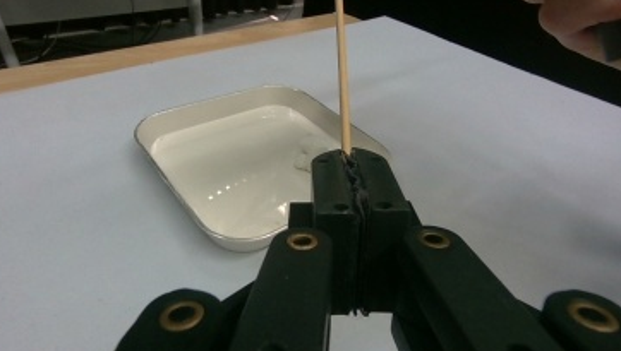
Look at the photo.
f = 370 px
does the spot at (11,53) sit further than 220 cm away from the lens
No
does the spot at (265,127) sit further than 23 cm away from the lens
Yes
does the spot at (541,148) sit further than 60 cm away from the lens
No
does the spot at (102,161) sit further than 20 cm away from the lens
Yes
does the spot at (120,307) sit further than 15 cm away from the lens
Yes
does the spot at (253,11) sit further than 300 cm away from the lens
No
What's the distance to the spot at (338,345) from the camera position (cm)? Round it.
18 cm
